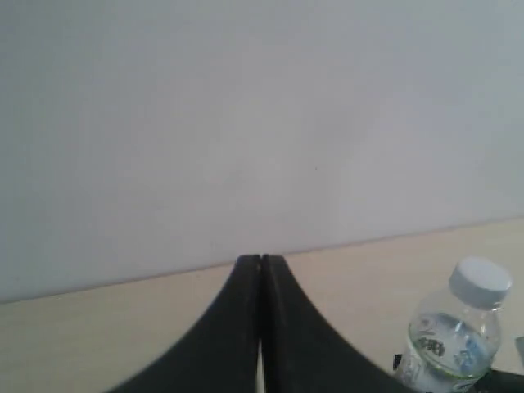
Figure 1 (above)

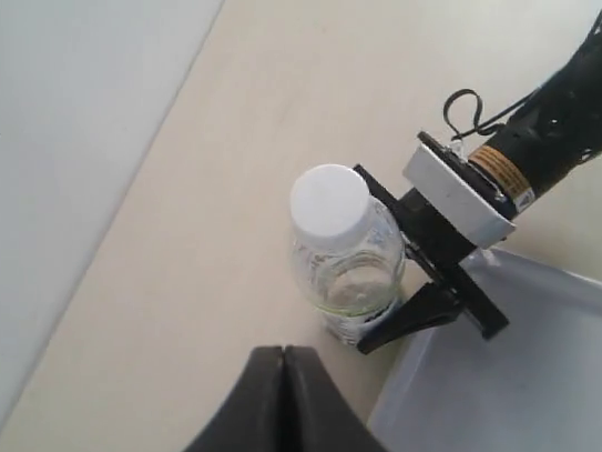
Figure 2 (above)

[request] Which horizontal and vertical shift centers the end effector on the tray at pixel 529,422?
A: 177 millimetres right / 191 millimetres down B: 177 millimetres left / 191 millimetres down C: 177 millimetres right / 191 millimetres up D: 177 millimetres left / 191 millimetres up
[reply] A
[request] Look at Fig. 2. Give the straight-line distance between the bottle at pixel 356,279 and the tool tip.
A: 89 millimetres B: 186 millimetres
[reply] B
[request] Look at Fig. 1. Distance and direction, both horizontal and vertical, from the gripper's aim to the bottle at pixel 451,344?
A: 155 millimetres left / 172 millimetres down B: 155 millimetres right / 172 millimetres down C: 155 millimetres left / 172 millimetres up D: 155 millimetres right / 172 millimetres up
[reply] B
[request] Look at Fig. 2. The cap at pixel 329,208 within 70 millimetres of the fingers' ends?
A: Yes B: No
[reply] B
